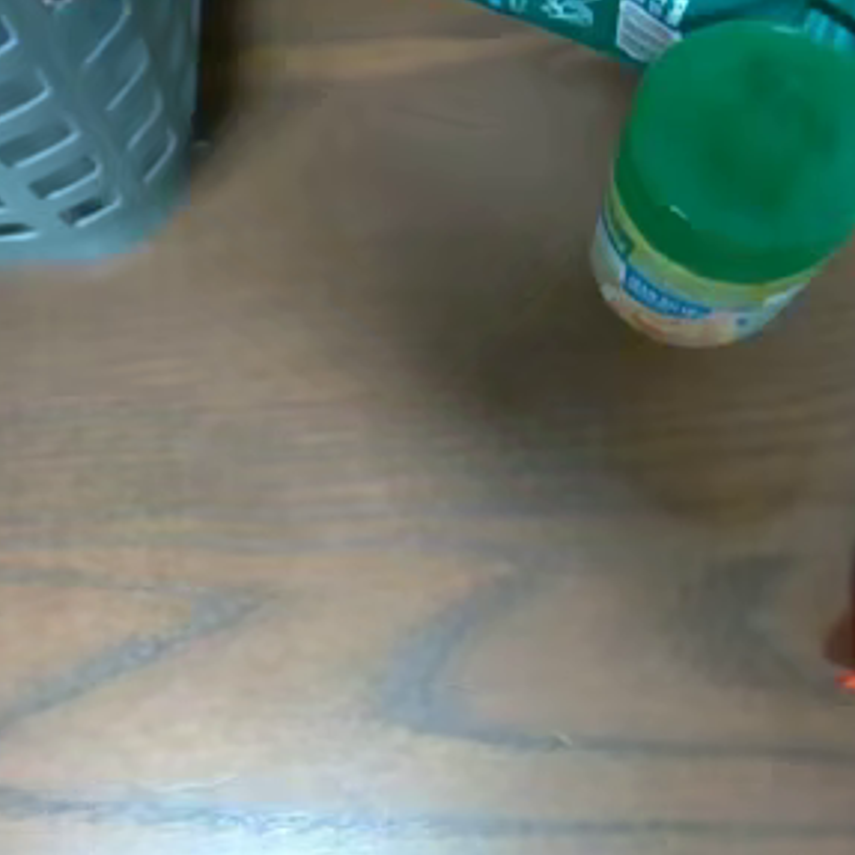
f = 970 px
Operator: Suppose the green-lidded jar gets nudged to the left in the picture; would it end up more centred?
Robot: yes
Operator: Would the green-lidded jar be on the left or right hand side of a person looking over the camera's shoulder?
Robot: right
